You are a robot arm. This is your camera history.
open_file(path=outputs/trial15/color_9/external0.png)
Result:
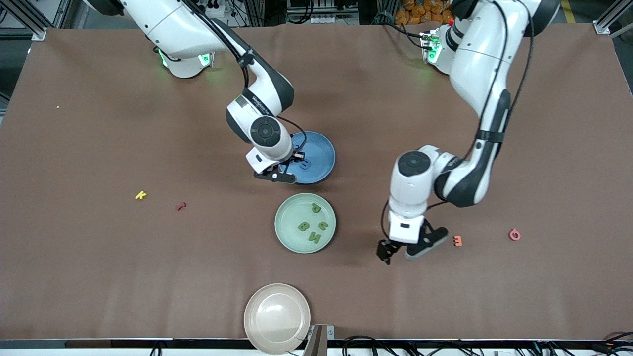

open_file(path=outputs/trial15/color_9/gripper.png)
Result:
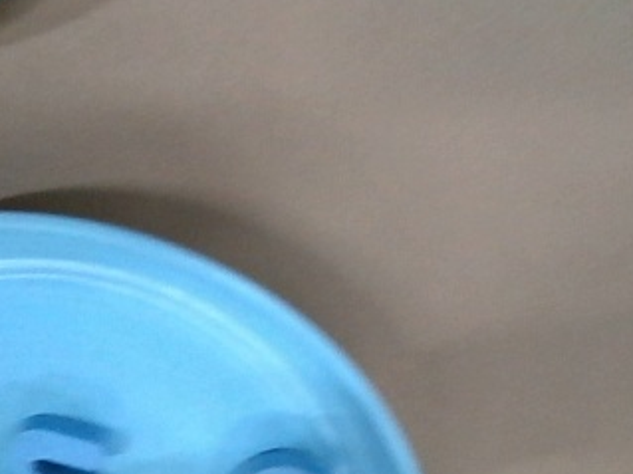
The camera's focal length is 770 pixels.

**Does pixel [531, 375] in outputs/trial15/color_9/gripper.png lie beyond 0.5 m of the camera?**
No.

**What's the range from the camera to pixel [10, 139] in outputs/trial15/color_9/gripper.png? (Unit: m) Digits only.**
0.180

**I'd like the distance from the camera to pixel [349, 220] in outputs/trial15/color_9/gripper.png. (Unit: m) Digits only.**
0.192

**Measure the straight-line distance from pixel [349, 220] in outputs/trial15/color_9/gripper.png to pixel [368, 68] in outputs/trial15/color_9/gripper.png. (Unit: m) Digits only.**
0.037

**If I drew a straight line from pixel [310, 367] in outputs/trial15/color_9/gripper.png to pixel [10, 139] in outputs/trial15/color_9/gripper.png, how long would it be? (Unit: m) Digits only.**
0.091

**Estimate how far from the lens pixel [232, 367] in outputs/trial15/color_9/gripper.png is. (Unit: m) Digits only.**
0.193

